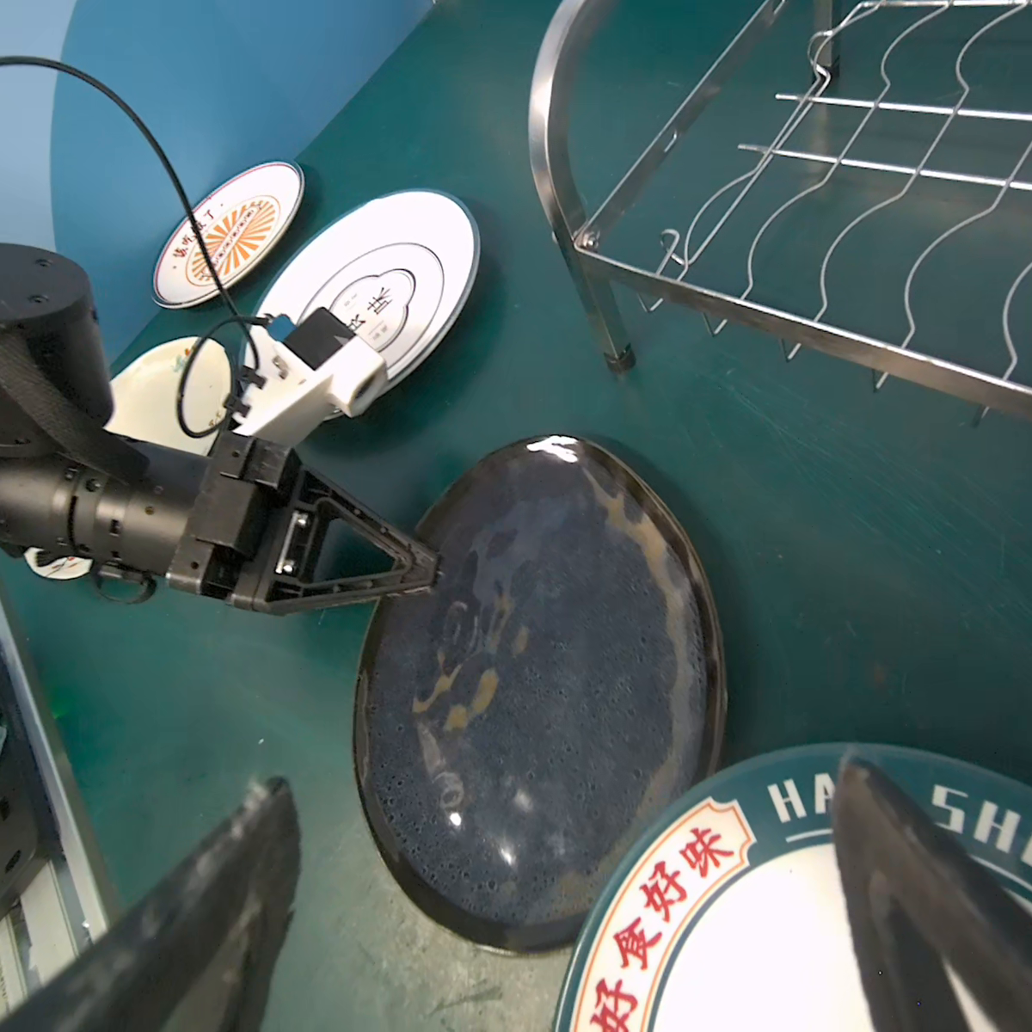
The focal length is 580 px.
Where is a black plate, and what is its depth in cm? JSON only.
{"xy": [542, 697], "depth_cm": 25.8}
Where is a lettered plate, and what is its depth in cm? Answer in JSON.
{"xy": [714, 940], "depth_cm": 19.3}
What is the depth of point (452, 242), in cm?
42.0
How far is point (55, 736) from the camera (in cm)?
36.3
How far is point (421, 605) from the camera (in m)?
0.29
